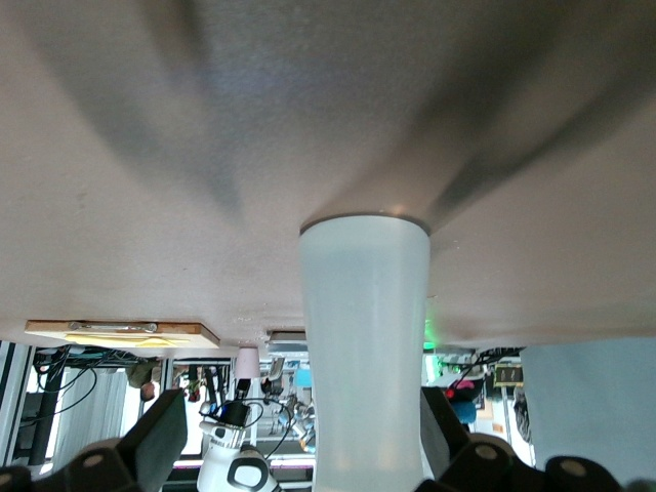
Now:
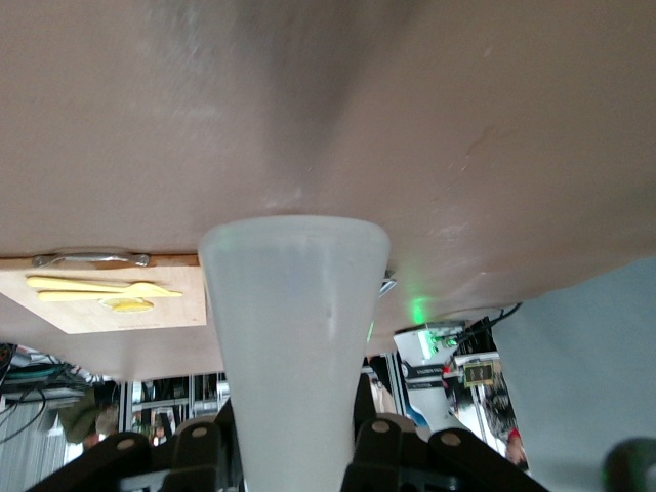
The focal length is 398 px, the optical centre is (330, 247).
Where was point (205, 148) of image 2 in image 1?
[177, 297]
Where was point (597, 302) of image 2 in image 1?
[624, 339]
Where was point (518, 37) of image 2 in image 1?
hidden
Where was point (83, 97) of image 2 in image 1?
[80, 286]
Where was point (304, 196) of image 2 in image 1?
[270, 310]
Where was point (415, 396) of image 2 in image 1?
hidden
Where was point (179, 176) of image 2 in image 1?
[164, 303]
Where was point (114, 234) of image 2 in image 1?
[126, 316]
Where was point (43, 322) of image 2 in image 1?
hidden
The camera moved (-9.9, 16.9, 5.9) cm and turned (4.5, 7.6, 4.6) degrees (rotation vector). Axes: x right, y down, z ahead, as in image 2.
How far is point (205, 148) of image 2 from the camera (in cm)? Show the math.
Same point in image 1: (177, 297)
Lens distortion: small
Without the rotation = (177, 297) rotated by (-4.5, -7.6, -4.6) degrees = (116, 349)
Shift in y = 349 - 148 = 201 px
Pixels from centre = 349 - 247 = 102 px
Depth = (focal length * move down - pixels from centre * move ahead) / shift = (398 * 16.9 - 102 * 5.9) / 201 = (6726.2 - 601.8) / 201 = 6124.4 / 201 = 30.5 cm
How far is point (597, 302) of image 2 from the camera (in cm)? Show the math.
Same point in image 1: (624, 339)
Lens distortion: small
Without the rotation = (624, 339) rotated by (-4.5, -7.6, -4.6) degrees = (561, 343)
Shift in y = 343 - 302 = 41 px
Pixels from centre = 343 - 247 = 96 px
Depth = (focal length * move down - pixels from centre * move ahead) / shift = (398 * 16.9 - 96 * 5.9) / 41 = (6726.2 - 566.4) / 41 = 6159.8 / 41 = 150.2 cm
